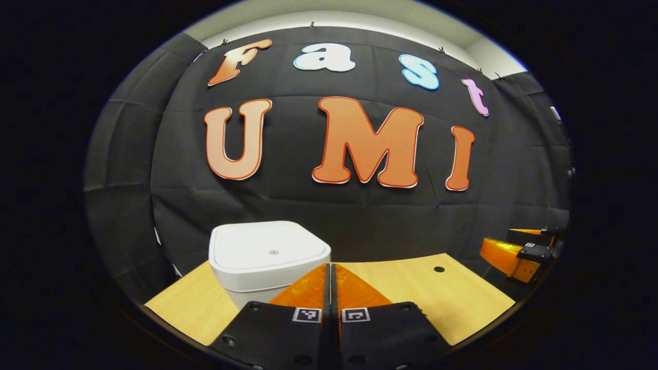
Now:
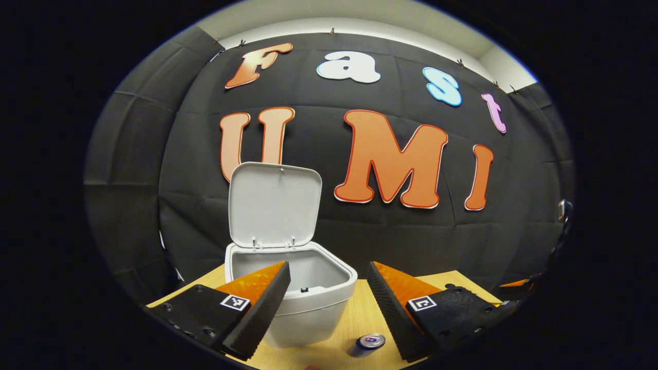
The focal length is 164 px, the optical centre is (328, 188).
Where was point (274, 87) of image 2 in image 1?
[253, 81]
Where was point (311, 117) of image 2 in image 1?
[289, 106]
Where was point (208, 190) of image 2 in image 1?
[197, 182]
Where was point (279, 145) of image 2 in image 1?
[258, 134]
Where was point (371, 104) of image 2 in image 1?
[346, 91]
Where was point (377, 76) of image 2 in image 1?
[352, 64]
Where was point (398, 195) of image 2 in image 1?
[375, 175]
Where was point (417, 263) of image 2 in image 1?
[401, 243]
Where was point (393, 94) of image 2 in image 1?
[367, 81]
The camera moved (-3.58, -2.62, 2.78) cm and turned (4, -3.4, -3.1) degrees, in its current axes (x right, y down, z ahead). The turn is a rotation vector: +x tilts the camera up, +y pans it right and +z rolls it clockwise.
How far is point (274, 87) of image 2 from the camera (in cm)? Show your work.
Same point in image 1: (253, 81)
Lens distortion: too large to triangulate
Estimated depth ~ 48.6 cm
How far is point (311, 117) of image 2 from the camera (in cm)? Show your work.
Same point in image 1: (289, 106)
Lens distortion: too large to triangulate
Estimated depth ~ 48.4 cm
